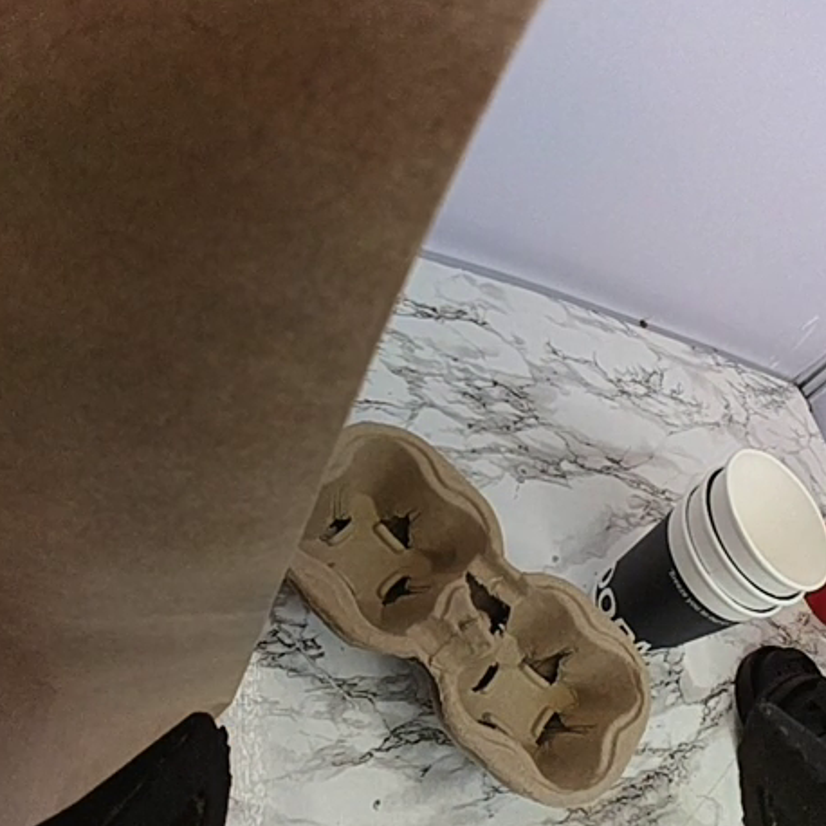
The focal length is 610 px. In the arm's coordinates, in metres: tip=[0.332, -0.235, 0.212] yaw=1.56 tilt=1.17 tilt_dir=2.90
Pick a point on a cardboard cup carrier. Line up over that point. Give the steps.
Cardboard cup carrier: at (475, 623)
Going straight down, the gripper lands at: (271, 801)
Offset right in the image ≈ 0.072 m
Offset up in the image ≈ 0.086 m
Image right, in the arm's axes = (cos(yaw), sin(yaw)) = (cos(1.56), sin(1.56)) = (0.011, 1.000)
Image up, in the arm's axes = (-sin(yaw), cos(yaw)) = (-1.000, 0.011)
Move = offset right · image right + offset up · image up = 0.072 · (0.011, 1.000) + 0.086 · (-1.000, 0.011) = (-0.085, 0.073) m
Target = tip + move = (0.332, -0.235) + (-0.085, 0.073) = (0.247, -0.162) m
Length of the move = √((-0.085)² + 0.073²) = 0.112 m
Lined up already (within 0.02 m)? 0.112 ≥ 0.02, so no
